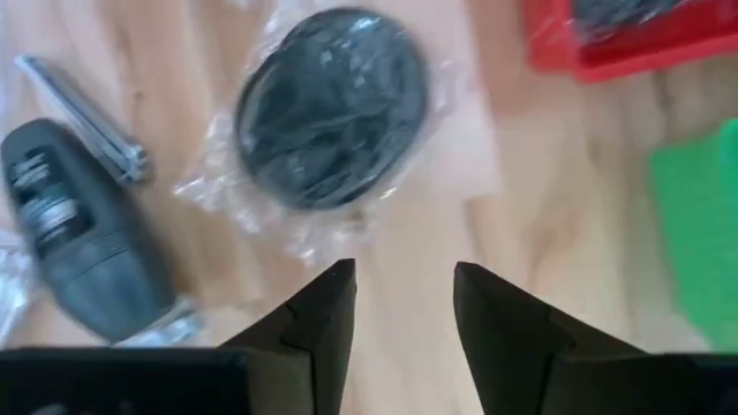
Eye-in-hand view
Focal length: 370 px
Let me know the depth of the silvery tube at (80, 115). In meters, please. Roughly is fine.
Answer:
The camera is 0.18 meters from the silvery tube at (80, 115).
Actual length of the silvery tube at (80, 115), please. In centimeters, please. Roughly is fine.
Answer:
Somewhere around 8 centimeters.
